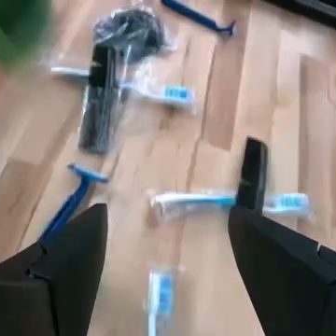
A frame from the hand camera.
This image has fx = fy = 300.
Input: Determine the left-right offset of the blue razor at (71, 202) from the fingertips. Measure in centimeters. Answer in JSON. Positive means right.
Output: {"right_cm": -7.8}
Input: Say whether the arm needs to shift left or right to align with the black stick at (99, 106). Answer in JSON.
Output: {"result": "left"}
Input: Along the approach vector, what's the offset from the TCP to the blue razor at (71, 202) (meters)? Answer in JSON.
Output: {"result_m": 0.160}
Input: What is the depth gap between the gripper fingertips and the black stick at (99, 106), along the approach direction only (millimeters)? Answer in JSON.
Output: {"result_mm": 227}
